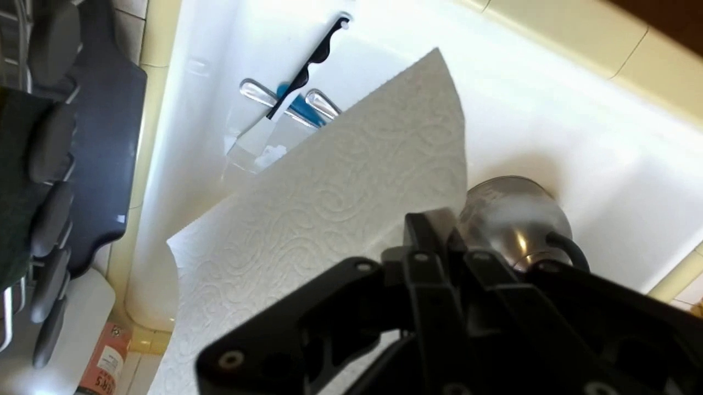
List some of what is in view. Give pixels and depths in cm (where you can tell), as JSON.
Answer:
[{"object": "paper towel", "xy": [324, 198]}, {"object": "white sink", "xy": [528, 104], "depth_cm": 58.7}]

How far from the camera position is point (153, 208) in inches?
17.05

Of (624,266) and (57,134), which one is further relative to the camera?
(624,266)

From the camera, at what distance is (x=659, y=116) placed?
420 millimetres

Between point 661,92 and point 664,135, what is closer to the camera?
point 661,92

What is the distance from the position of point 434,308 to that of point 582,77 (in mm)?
395

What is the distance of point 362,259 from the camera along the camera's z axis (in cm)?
12.3

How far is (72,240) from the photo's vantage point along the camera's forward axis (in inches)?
13.51

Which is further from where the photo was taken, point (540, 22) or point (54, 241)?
point (540, 22)

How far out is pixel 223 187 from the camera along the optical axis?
59.2cm

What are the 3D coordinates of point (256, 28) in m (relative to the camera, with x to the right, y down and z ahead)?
(-0.116, -0.204, 0.481)

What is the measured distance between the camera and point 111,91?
0.987ft

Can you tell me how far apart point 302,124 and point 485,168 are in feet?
0.97

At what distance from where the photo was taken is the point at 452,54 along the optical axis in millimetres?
527

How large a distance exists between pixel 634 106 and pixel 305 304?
1.500 feet

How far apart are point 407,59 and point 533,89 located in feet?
0.64

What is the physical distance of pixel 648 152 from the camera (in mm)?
635

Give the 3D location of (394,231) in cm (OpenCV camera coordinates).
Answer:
(1.8, 1.4, 18.1)
